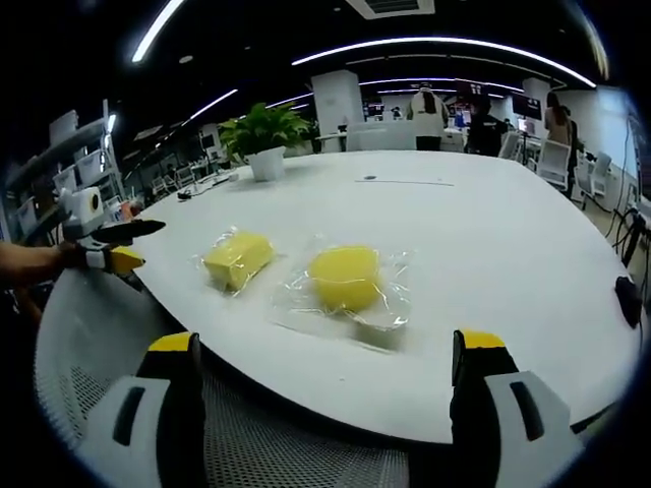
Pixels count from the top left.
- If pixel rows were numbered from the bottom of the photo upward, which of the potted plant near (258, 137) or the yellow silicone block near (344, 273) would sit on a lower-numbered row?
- The yellow silicone block.
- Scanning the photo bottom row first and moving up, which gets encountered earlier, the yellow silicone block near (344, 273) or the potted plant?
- The yellow silicone block.
